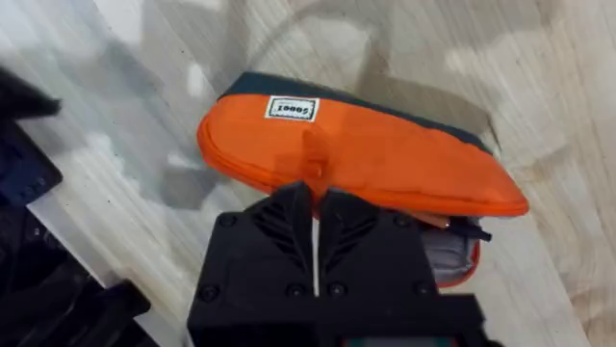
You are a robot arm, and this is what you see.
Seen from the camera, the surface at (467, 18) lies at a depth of 25.1 cm.
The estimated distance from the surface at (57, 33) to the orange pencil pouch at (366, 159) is 28.3 cm.
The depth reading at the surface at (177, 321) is 42.2 cm.
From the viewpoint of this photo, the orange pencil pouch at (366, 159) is 22.8 cm away.
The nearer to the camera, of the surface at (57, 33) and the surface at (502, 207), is the surface at (502, 207).
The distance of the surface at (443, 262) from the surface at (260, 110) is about 17.6 cm.
